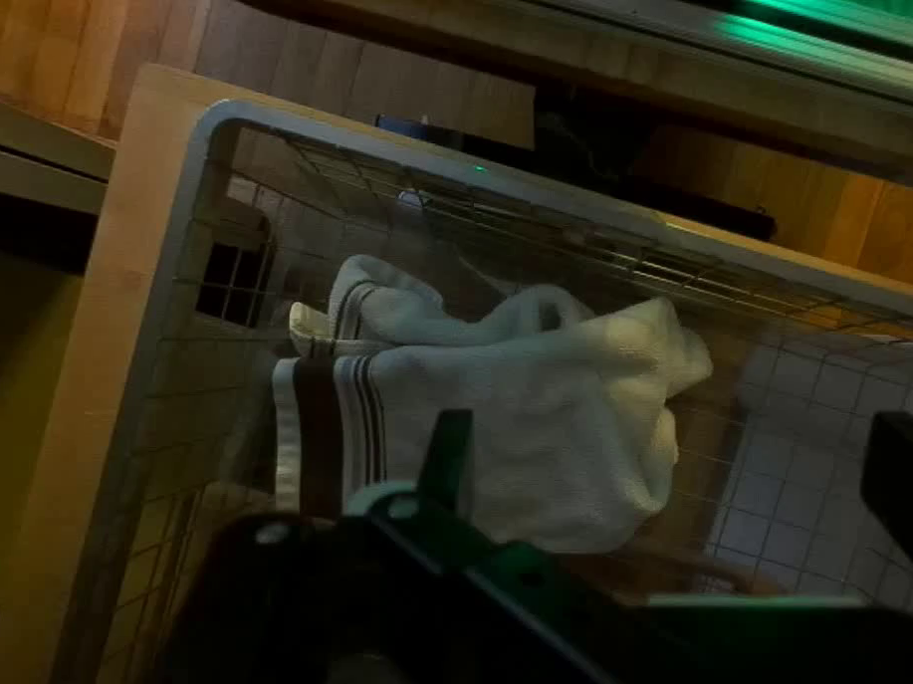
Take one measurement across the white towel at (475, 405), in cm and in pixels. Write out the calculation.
Actual size ≈ 28.9 cm
Opposite edges: (273, 376), (674, 434)
Size in pixels = √((674 − 273)² + (434 − 376)²) = 405 px
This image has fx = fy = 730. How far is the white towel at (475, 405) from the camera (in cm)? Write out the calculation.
Depth = focal length × actual size / size in pixels = 730 × 28.9 / 405 = 52.1 cm
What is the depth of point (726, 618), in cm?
9.3
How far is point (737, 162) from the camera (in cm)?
118.6
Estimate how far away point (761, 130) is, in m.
0.430
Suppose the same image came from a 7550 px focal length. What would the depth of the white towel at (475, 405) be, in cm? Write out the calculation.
Depth = focal length × actual size / size in pixels = 7550 × 28.9 / 405 = 538.8 cm
